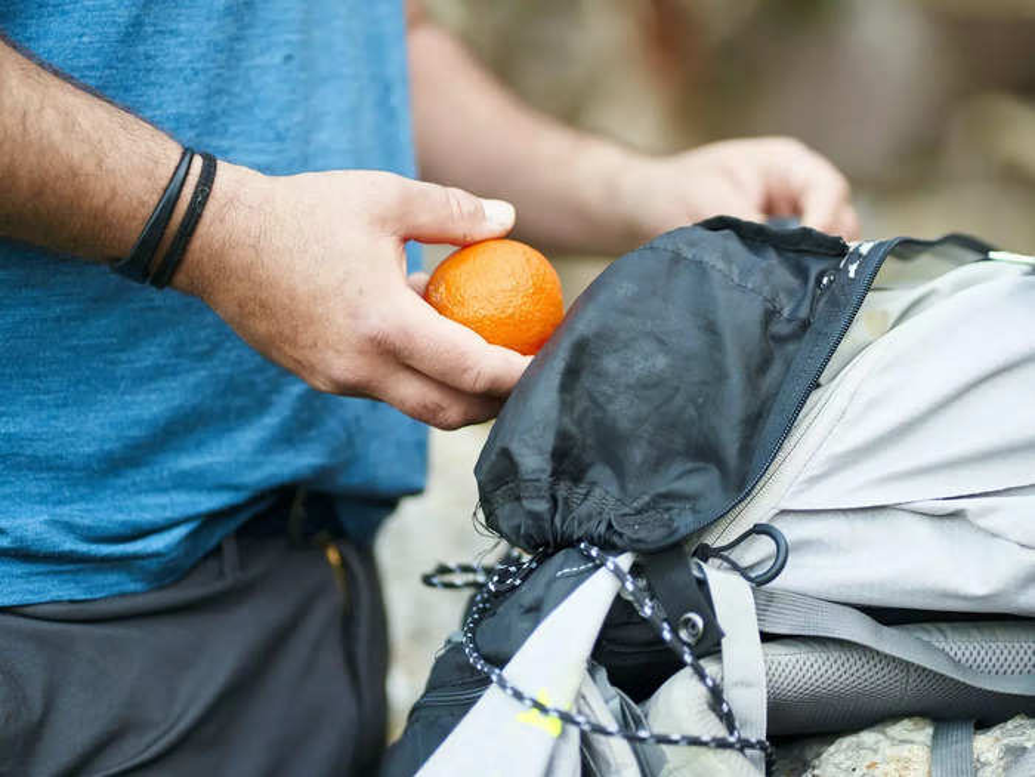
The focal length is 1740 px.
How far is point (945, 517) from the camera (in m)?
0.737
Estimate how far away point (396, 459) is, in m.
1.002
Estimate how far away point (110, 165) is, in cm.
78.8
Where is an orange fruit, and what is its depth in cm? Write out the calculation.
Position in the image: (500, 293)
Opposite edges: (435, 270), (564, 315)
Size in pixels = sqrt((564 - 435)^2 + (315 - 270)^2) = 137 px
Real size ≈ 6.4 cm
Distance from the camera = focal length * real size / size in pixels = 1740 * 6.4 / 137 = 81.3 cm
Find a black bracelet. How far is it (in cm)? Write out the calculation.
Position in the image: (154, 227)
Opposite edges: (129, 278), (192, 151)
Size in pixels = sqrt((192 - 129)^2 + (278 - 151)^2) = 142 px
Real size ≈ 6.5 cm
Distance from the camera = focal length * real size / size in pixels = 1740 * 6.5 / 142 = 79.6 cm
